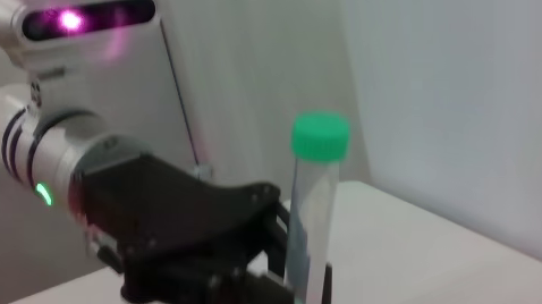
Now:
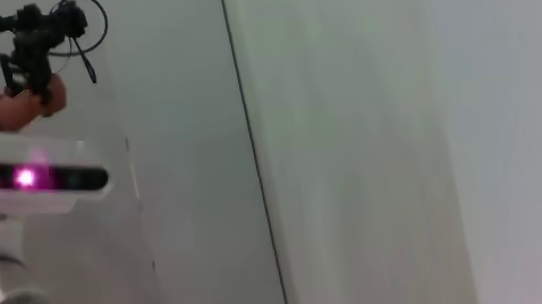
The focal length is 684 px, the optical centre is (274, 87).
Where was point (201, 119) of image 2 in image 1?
hidden
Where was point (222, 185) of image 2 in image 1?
[135, 74]
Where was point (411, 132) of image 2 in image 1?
[311, 8]
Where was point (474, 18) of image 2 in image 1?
out of view
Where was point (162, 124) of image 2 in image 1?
hidden
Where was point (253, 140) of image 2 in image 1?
[163, 29]
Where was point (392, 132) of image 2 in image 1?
[295, 10]
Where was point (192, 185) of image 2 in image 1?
[104, 75]
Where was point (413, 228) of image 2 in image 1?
[314, 98]
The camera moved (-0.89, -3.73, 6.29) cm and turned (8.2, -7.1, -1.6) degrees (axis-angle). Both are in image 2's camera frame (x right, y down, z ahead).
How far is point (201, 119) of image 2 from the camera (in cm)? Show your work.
In image 1: hidden, so can't triangulate
Estimated depth ~ 188.0 cm
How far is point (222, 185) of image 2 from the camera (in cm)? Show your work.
In image 1: (135, 74)
Lens distortion: small
Without the rotation = (135, 74) rotated by (-8.2, 7.1, 1.6) degrees = (220, 169)
Shift in y = 169 - 185 = -16 px
Pixels from centre = 169 - 87 = 82 px
Depth = (focal length * move down - pixels from centre * move ahead) / shift = (684 * (-3.73) - 82 * 6.29) / (-16) = (-2551.32 - 515.78) / (-16) = -3067.1 / (-16) = 191.7 cm
